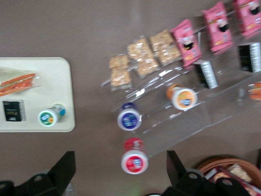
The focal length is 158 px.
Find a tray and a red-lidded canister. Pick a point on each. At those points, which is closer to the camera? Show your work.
Tray: at (61, 77), depth ≈ 53.7 cm
Red-lidded canister: at (134, 160), depth ≈ 35.3 cm
Compare the depths: 35.3 < 53.7
Closer: red-lidded canister
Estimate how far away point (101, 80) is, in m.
0.54
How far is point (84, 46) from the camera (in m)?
0.52
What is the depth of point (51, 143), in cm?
59.5
